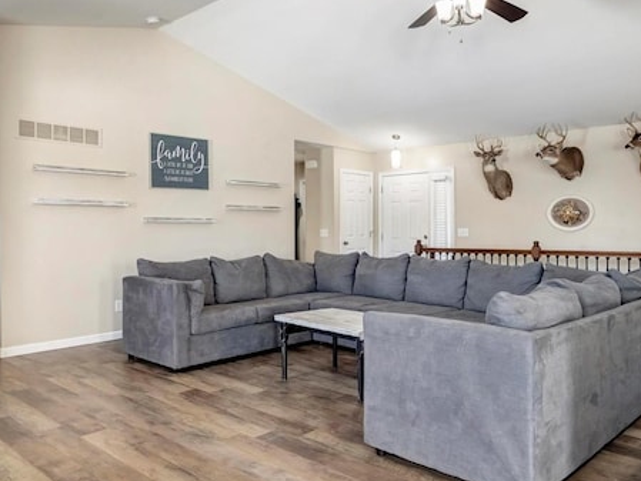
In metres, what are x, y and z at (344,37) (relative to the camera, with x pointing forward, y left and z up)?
(5.76, -0.26, 2.14)

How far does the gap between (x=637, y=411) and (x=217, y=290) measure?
3724mm

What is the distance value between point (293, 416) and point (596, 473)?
1.74 m

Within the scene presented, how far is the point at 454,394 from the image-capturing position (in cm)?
247

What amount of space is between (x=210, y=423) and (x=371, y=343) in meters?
1.24

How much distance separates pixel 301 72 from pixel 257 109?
863 mm

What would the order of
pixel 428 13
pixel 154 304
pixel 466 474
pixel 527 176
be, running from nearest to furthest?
1. pixel 466 474
2. pixel 428 13
3. pixel 154 304
4. pixel 527 176

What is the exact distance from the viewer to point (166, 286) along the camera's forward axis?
4.63m

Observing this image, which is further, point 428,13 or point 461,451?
point 428,13

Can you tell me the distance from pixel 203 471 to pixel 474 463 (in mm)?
1307

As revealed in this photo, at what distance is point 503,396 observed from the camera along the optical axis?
7.53 feet

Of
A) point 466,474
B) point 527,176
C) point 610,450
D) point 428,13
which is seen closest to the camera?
point 466,474

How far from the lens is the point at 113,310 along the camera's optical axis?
233 inches

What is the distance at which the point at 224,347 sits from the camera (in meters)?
4.83

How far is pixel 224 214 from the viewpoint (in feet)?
22.5

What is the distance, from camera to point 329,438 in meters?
3.09

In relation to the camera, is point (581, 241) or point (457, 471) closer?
point (457, 471)

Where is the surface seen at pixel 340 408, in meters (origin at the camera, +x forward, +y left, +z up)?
(3.61, -0.13, -1.12)

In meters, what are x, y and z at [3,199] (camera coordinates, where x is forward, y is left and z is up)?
(5.18, 2.98, 0.39)

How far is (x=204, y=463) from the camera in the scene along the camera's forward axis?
2.79m

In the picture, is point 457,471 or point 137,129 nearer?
point 457,471

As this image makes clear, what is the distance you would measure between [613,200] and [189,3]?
5.42 meters

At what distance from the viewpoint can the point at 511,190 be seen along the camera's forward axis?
762 centimetres
